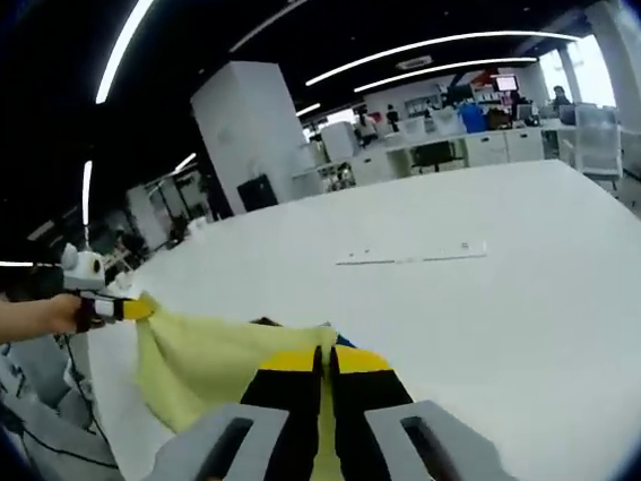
> From this vantage point, how far off is the table at (512,310)?
0.21 metres
> Depth to the spot at (260,311), please.
0.42 metres
> What's the camera's distance to the spot at (158,222)?
5.14 metres
